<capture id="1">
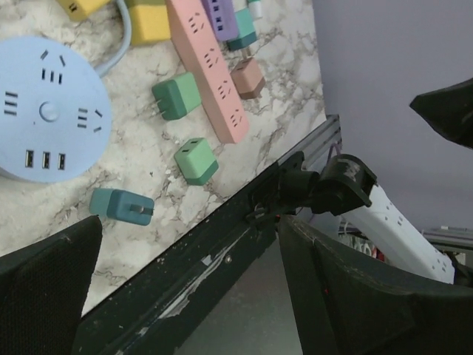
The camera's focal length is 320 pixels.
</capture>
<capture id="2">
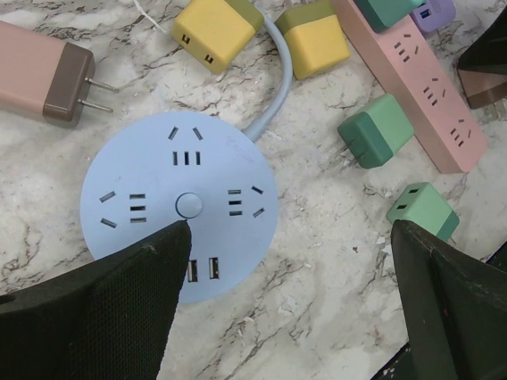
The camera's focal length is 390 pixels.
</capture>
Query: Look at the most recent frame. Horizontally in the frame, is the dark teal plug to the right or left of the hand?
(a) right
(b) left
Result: a
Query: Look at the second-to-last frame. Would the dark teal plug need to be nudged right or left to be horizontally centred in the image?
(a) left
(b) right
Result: b
